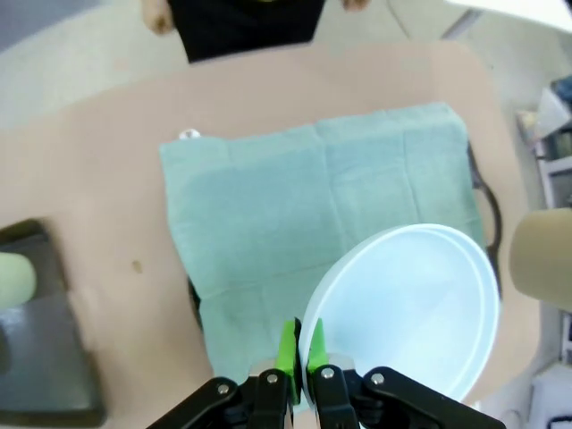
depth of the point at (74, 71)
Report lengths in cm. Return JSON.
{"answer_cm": 104.5}

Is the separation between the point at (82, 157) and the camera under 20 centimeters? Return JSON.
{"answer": false}

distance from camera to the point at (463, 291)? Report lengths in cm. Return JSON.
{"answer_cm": 15.7}

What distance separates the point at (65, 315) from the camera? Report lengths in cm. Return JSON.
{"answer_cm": 32.6}

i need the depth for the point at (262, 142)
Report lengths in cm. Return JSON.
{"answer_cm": 38.3}

